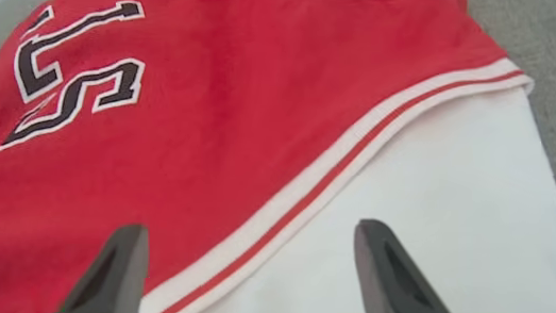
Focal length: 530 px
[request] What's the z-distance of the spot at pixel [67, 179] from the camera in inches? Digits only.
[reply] 8.3
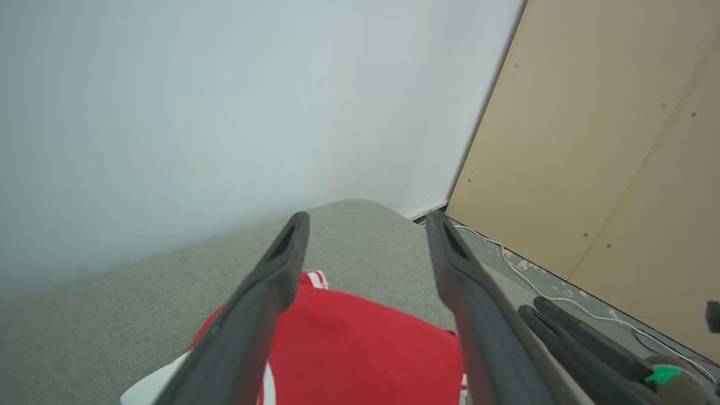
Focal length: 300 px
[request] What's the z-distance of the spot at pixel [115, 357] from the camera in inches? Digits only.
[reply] 9.1
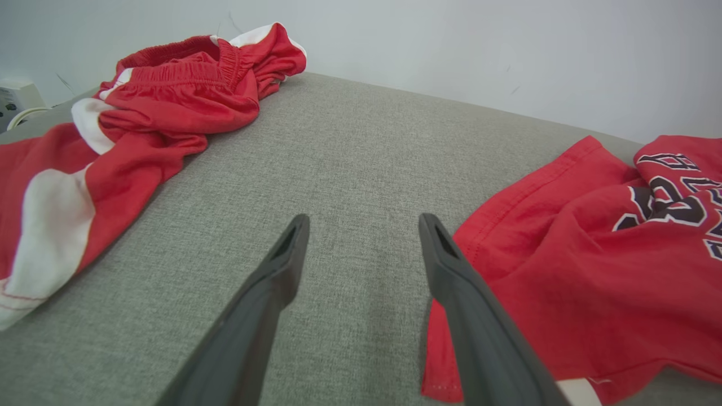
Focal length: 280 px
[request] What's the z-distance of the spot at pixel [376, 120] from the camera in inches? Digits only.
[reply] 10.9
